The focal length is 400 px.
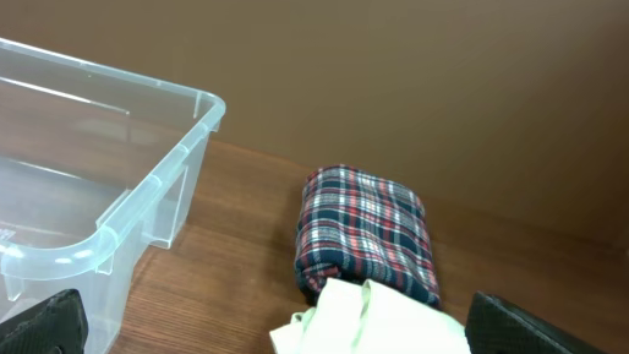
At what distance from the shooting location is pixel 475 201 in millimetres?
651

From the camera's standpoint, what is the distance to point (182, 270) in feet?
1.182

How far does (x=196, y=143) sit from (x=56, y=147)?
0.742 ft

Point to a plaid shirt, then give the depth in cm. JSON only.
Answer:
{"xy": [368, 234], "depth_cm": 40.7}

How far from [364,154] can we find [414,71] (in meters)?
0.143

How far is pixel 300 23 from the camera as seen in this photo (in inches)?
21.30

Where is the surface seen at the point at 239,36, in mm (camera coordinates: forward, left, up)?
(551, 107, 200)

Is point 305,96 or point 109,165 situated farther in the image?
point 305,96

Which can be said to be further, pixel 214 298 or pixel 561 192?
pixel 561 192

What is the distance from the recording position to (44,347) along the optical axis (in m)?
0.074

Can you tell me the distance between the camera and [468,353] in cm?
28.5

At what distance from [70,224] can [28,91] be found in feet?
0.497

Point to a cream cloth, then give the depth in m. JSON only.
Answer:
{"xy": [388, 338], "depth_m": 0.278}

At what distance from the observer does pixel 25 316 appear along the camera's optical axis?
7.2 centimetres

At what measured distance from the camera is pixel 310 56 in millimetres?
560

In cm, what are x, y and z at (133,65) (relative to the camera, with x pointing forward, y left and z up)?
(57.5, 27.3, 16.8)

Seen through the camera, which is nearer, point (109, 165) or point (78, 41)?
point (109, 165)

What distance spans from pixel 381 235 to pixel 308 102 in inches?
10.11

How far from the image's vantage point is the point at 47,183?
1.336ft
